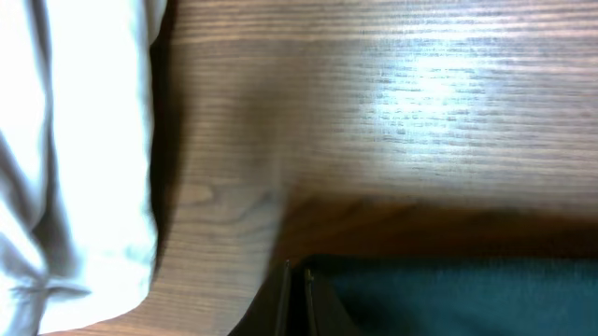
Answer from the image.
Tell me which of the spot at pixel (493,68) and the spot at pixel (191,211) sits nearer to the lens.
The spot at pixel (493,68), I think.
Can you tell how far the spot at pixel (491,138) is from the camera, in cm?
I'd say 16.8 cm.
I want to know how far the spot at pixel (393,120) is from the camera. In cm, please.
That's 17.3 cm.
Work out how far the spot at pixel (188,97) is from the camera's viewpoint. In cm, please.
Its depth is about 18.8 cm.
Tell me the distance from the camera to the spot at pixel (23,46). In cm, please.
I'd say 11.0 cm.
At what distance from the camera does the spot at pixel (311,67) appear, in cm?
That's 17.3 cm.
how far is it the spot at pixel (493,68) to the spot at pixel (191,211)
In cm, please.
I'd say 20.1 cm.
